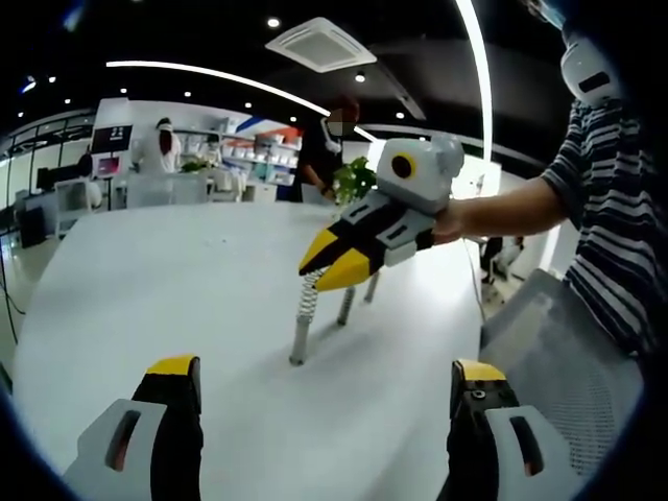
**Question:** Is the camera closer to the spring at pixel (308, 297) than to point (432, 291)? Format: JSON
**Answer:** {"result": true}

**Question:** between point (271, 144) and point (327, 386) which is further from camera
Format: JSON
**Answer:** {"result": "point (271, 144)"}

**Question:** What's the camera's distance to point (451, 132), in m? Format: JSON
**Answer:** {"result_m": 3.708}

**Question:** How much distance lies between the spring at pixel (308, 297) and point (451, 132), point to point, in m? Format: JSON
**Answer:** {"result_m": 5.210}

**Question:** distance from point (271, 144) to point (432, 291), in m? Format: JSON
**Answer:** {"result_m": 4.036}

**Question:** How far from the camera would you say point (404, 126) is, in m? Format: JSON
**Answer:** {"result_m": 4.301}

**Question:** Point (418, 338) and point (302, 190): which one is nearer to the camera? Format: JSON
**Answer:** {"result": "point (418, 338)"}

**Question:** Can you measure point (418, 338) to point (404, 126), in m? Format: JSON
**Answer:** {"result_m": 5.370}

